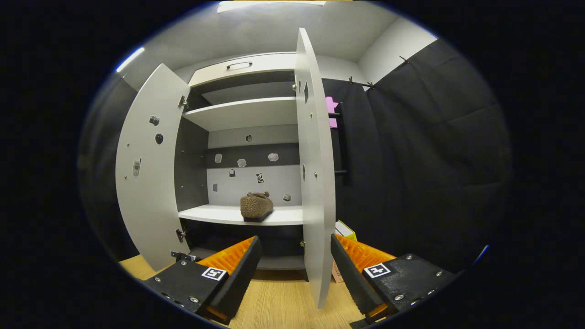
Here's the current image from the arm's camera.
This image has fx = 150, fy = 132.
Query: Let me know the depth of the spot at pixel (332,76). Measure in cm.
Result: roughly 111.9 cm
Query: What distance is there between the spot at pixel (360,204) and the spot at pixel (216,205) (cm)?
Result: roughly 80.1 cm
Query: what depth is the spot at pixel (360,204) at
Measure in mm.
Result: roughly 784 mm
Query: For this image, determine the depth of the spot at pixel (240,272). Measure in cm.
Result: roughly 7.6 cm
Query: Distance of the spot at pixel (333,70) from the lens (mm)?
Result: roughly 1136 mm
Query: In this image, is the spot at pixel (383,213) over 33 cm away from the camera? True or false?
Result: true
